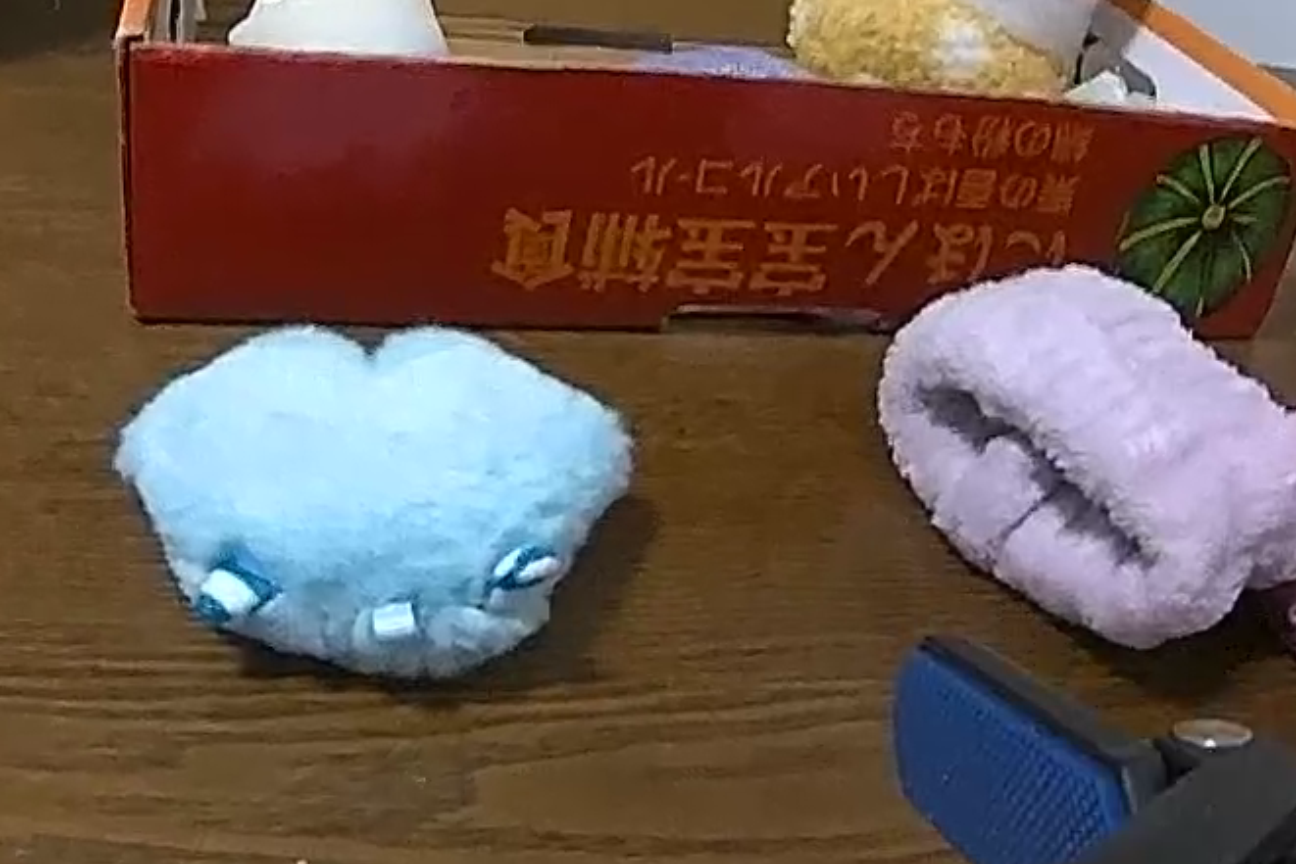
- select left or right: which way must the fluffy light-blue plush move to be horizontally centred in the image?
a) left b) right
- b
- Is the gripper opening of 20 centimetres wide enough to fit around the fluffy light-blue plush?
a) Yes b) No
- a
